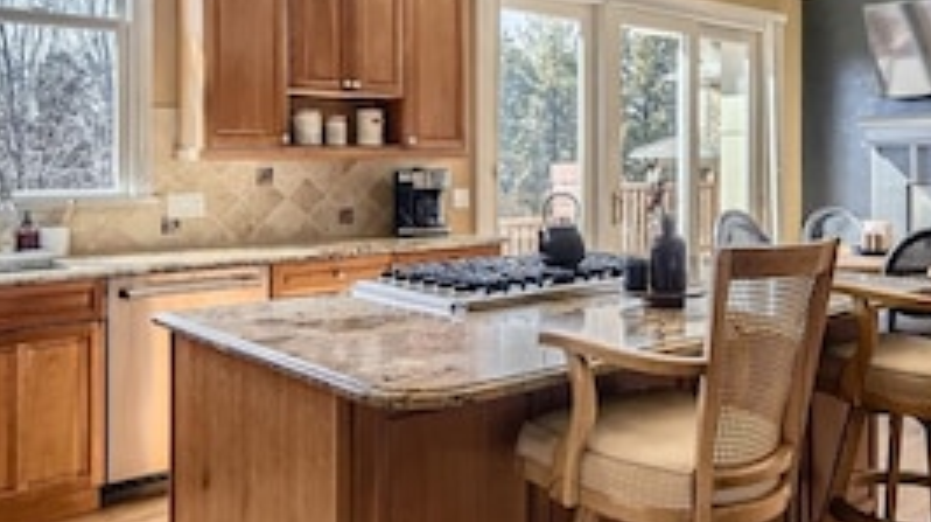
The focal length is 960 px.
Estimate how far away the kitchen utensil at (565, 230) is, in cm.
286.7
